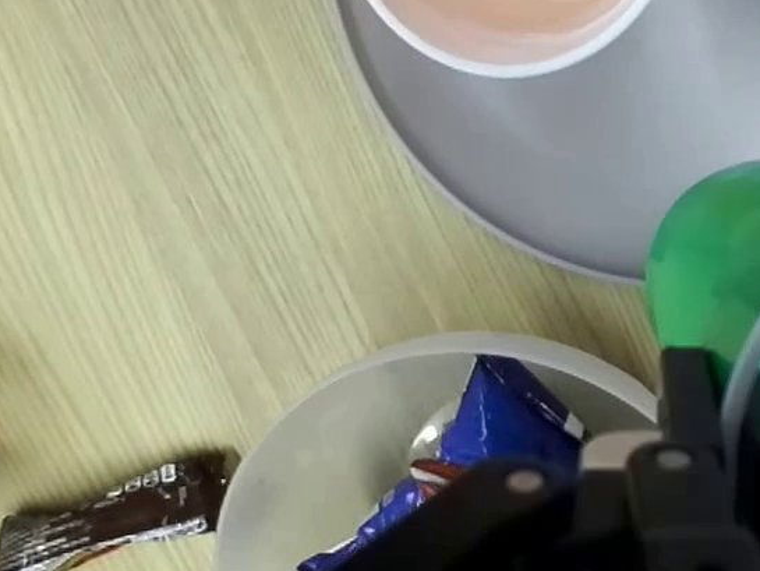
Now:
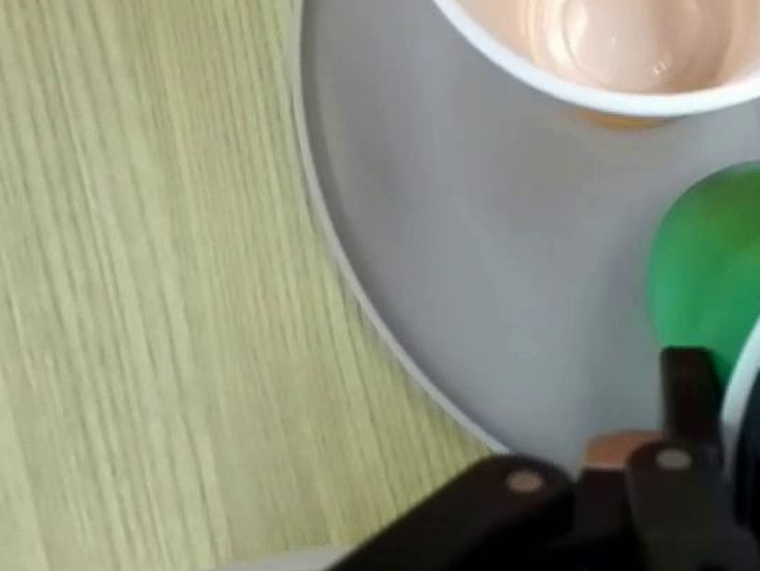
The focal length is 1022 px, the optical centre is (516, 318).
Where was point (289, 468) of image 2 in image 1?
[396, 281]
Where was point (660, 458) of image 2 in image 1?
on the gripper
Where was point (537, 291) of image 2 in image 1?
[540, 131]
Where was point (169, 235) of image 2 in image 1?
[280, 136]
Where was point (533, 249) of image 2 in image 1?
[531, 101]
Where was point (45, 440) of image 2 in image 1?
[237, 287]
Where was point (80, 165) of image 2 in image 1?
[209, 98]
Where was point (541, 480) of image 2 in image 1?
on the gripper
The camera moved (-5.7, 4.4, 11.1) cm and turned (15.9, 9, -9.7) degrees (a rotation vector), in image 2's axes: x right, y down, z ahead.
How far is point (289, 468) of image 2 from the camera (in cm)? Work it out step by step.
Same point in image 1: (396, 281)
Lens distortion: small
With the camera's turn undone = (396, 281) rotated by (-15.9, -9, 9.7) degrees = (207, 537)
Shift in x = 207 - 289 = -82 px
Pixels from centre = 207 - 516 = -309 px
Depth = (focal length * move right - pixels from centre * move ahead) / shift = (1022 * (-5.7) - (-309) * 11.1) / (-82) = (-5825.4 - (-3429.9)) / (-82) = -2395.5 / (-82) = 29.2 cm
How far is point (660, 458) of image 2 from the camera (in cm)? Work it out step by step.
Same point in image 1: it moves with the camera, so can't triangulate
Estimated depth ≈ 13.0 cm
